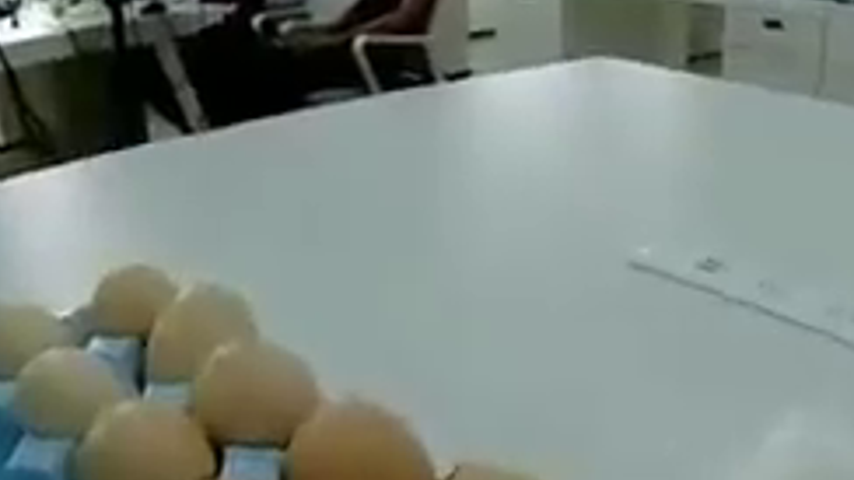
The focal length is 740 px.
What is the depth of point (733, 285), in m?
0.384
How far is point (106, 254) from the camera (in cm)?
43.7
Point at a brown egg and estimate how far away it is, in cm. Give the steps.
Location: (355, 464)
Endpoints: (285, 467), (432, 467)
Apparent span = 432 - 285 = 147 px
True span ≈ 3.9 cm
Depth = focal length × true span / apparent span = 740 × 3.9 / 147 = 19.6 cm
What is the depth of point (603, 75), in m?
0.963
